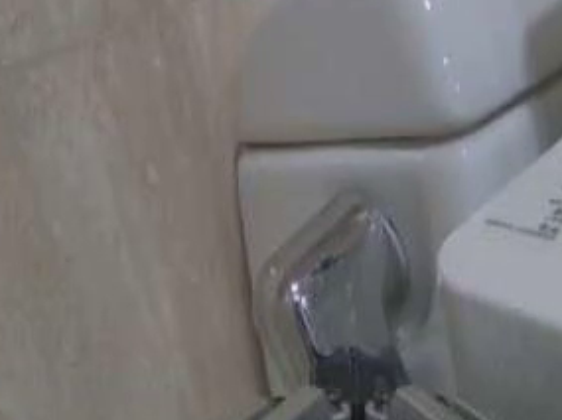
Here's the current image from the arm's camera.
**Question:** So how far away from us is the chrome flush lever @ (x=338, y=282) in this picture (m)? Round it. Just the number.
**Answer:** 0.25

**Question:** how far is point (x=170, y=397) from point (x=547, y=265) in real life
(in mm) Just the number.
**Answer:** 220

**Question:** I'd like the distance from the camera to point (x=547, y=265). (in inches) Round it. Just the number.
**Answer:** 7

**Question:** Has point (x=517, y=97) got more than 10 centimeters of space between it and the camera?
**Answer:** yes

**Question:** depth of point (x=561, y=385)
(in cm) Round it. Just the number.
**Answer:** 15

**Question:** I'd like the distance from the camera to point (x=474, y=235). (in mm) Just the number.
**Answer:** 189

